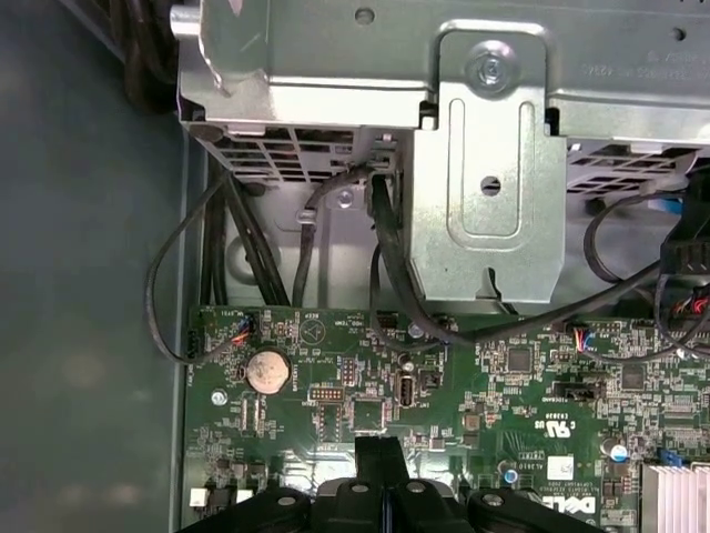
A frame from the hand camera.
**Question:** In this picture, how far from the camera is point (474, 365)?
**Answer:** 0.216 m

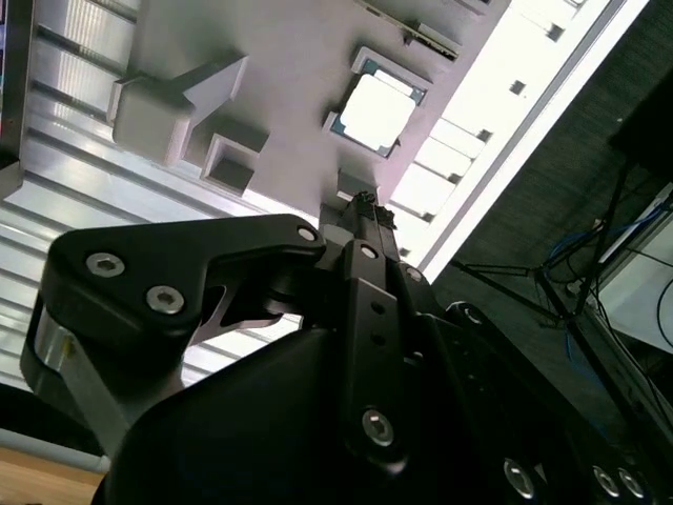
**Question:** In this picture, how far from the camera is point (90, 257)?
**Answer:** 0.074 m

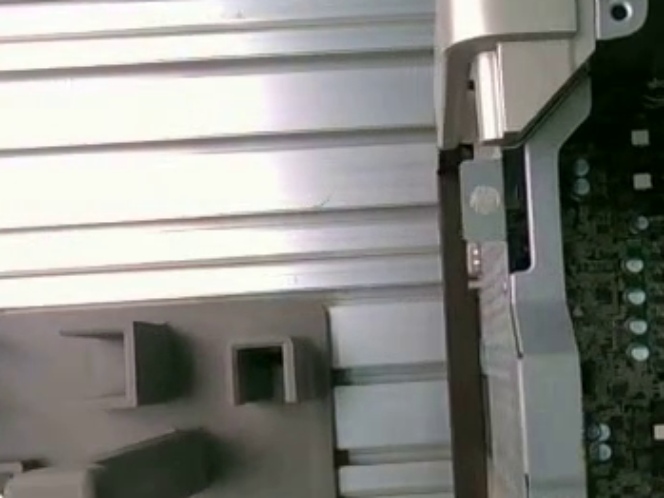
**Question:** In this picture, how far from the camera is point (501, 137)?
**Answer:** 0.216 m

